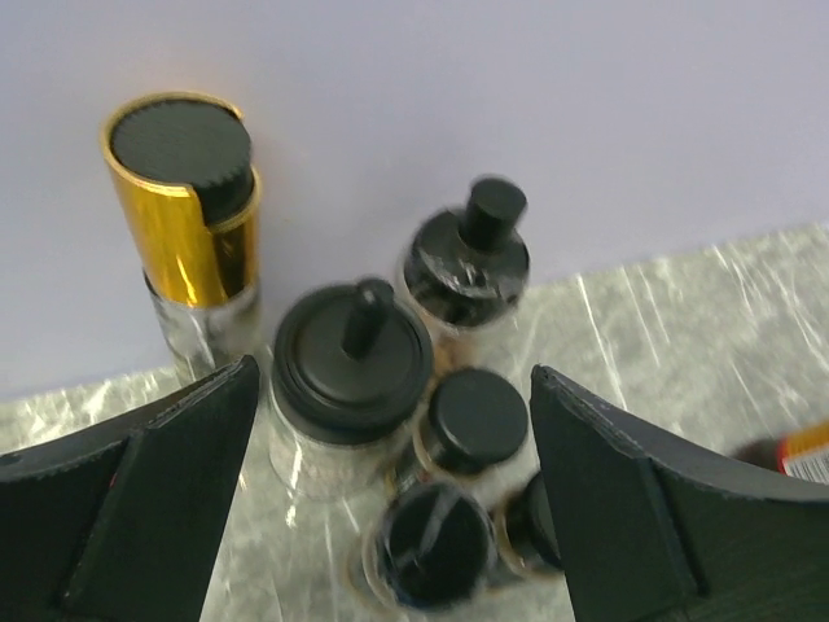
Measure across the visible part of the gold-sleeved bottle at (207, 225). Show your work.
True span ≈ 4.1 cm
Edge pixels: (137, 249), (259, 208)
Span in the image = √((259 − 137)² + (249 − 208)²) = 129 px
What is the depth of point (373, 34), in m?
0.17
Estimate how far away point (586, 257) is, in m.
0.38
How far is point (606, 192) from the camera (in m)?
0.31
